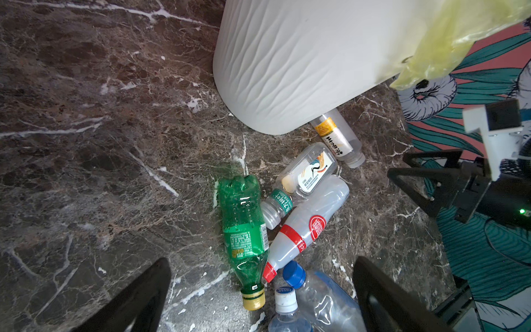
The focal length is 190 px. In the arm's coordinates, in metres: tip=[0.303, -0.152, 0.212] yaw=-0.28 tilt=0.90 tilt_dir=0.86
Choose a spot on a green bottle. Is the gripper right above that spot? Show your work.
Green bottle: pixel (244, 225)
Where the gripper would land: (192, 242)
Offset right in the picture ≈ 0.051 m
Offset up in the picture ≈ 0.021 m
Picture right, in the arm's axes = (cos(yaw), sin(yaw)) = (cos(-0.28), sin(-0.28)) = (0.961, -0.276)
Picture up, in the arm's axes = (-sin(yaw), cos(yaw)) = (0.276, 0.961)
Move = offset right × picture right + offset up × picture up = 0.051 × (0.961, -0.276) + 0.021 × (0.276, 0.961) = (0.055, 0.006) m
Goal = tip + move = (0.303, -0.152) + (0.055, 0.006) = (0.358, -0.146) m
Distance to move = √(0.055² + 0.006²) = 0.055 m
Lined up (within 0.02 m)? 0.055 ≥ 0.02, so no
